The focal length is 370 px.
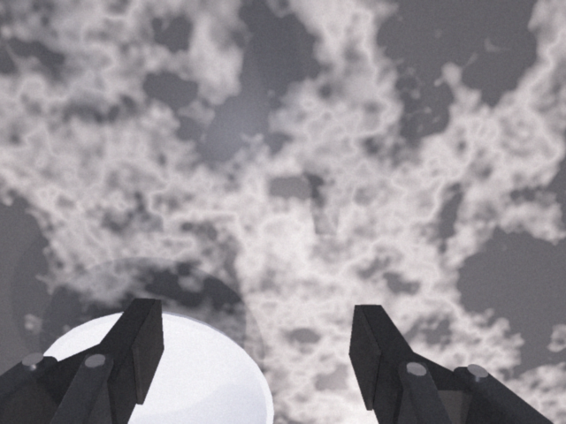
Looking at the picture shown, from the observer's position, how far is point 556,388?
21.0cm

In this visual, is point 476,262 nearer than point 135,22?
No

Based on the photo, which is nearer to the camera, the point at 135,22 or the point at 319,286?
the point at 135,22

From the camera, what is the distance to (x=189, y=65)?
0.473 ft

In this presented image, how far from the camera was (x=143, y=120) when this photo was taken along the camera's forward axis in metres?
0.150

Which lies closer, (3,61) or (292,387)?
(3,61)

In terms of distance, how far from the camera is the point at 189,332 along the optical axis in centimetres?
17.8

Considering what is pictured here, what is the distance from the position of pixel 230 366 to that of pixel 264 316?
0.031 m

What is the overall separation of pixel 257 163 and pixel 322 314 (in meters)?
0.083

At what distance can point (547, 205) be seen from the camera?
174 millimetres

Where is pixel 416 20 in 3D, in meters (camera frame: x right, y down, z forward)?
(0.051, -0.073, 0.145)

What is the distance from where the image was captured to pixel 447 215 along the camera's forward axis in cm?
17.2

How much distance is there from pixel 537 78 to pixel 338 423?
0.643 feet

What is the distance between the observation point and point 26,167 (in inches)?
6.01

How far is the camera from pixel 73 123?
5.83 inches

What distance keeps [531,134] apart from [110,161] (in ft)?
0.588

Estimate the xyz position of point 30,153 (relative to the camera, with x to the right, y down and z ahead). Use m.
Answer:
(-0.107, -0.025, 0.151)
